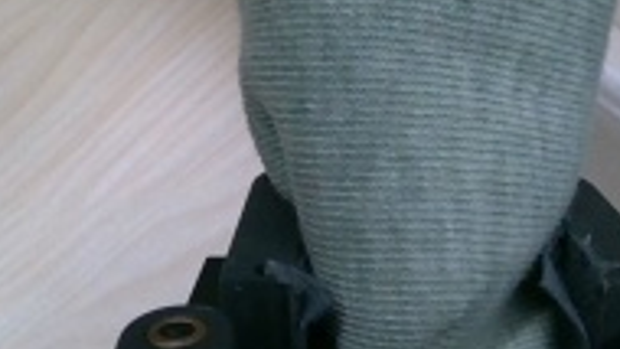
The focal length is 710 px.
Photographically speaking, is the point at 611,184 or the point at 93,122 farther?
the point at 93,122

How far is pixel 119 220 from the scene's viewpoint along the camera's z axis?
0.944 feet

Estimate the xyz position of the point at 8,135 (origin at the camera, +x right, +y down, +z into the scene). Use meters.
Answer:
(-0.125, -0.016, 0.302)

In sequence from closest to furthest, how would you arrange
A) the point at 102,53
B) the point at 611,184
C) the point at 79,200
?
the point at 611,184 → the point at 79,200 → the point at 102,53

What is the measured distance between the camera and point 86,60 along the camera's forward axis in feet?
1.040

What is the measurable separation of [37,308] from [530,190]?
0.235 m

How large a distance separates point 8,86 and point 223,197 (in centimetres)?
10.7

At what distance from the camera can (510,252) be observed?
8.2 cm

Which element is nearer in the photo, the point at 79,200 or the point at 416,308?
the point at 416,308

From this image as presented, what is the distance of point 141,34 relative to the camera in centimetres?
32.3

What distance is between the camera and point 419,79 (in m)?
0.079

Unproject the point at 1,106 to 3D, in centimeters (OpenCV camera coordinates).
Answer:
(-13.0, -2.9, 30.8)

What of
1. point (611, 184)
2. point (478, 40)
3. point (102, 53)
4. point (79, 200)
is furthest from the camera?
point (102, 53)

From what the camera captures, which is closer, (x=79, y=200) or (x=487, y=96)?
(x=487, y=96)

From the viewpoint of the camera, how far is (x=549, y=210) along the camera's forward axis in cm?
8.4

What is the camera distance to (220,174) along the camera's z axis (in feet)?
0.969

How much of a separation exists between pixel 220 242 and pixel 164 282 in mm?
26

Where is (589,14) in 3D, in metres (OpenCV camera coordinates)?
(0.031, -0.018, 0.078)

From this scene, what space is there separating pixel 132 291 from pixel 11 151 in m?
0.081

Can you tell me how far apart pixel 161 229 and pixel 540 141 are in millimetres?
223

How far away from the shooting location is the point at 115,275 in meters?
0.279

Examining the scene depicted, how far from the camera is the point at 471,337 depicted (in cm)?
8.2
